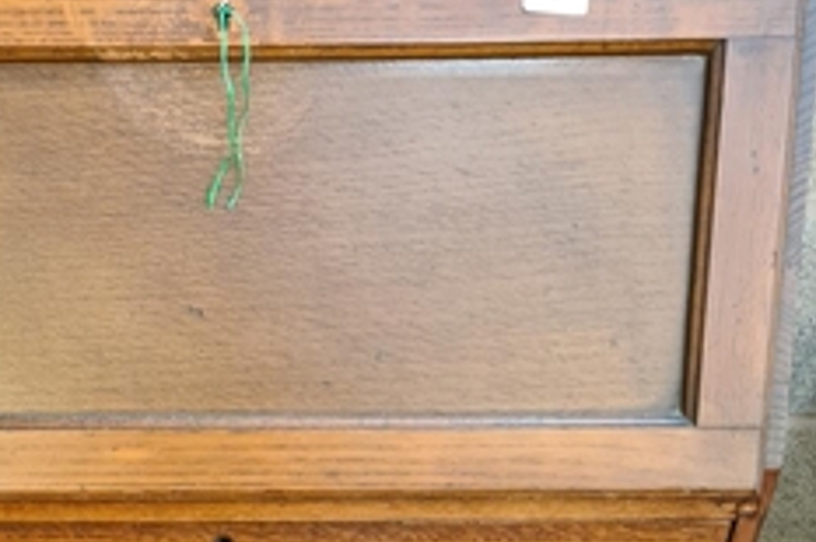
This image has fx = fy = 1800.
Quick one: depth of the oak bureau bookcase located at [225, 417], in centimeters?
121.4 cm
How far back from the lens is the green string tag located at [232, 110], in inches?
46.7 in
